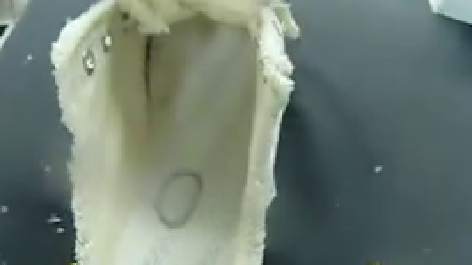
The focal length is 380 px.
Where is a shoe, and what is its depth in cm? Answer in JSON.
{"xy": [171, 168], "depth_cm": 20.9}
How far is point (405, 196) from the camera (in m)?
0.22
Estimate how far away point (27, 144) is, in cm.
22.1
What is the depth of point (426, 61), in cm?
27.8
